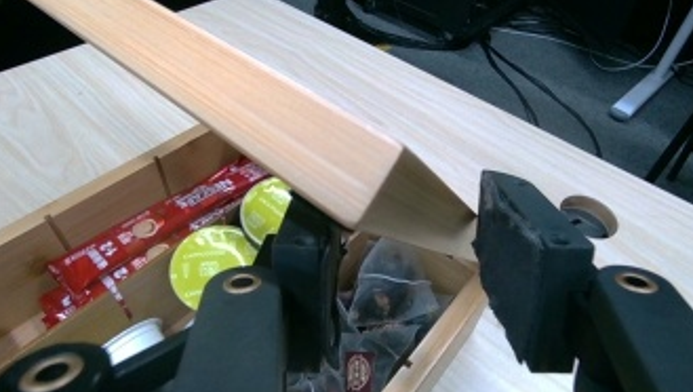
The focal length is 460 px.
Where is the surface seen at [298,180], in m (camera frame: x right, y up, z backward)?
(-0.008, 0.003, -0.075)

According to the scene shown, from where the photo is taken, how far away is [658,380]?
0.049 metres

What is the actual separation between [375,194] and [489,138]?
41.8 cm

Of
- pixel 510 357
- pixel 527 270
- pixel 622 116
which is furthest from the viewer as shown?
pixel 622 116

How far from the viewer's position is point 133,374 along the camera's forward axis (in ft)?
0.206

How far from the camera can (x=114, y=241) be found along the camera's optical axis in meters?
0.284

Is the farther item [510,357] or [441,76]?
[441,76]

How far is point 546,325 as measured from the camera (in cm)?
7.3

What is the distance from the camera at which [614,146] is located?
1.433 m

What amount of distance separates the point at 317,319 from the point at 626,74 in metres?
2.064

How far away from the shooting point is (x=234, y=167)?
351mm

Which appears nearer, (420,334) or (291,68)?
(420,334)

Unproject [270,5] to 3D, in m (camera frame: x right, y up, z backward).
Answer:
(-0.104, 0.266, -0.631)

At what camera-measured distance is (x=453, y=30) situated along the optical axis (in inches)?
67.62

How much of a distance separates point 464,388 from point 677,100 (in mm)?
1860

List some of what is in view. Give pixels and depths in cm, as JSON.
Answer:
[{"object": "lid", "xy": [199, 72], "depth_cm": 8.9}, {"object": "tea bags", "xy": [378, 294], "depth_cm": 25.6}]

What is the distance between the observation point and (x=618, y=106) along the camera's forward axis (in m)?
1.531

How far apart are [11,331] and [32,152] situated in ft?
0.602
